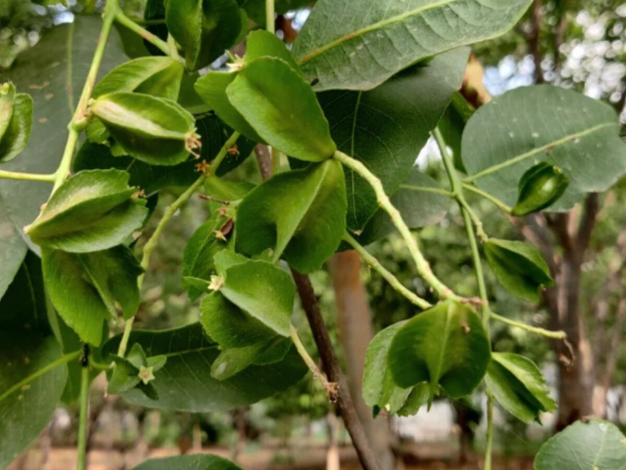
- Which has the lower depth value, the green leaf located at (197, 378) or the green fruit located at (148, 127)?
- The green fruit
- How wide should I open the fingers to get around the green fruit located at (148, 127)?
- 19 millimetres
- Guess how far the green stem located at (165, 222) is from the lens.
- 311 millimetres
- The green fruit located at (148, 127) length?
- 33 millimetres
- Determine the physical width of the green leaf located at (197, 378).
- 33 millimetres
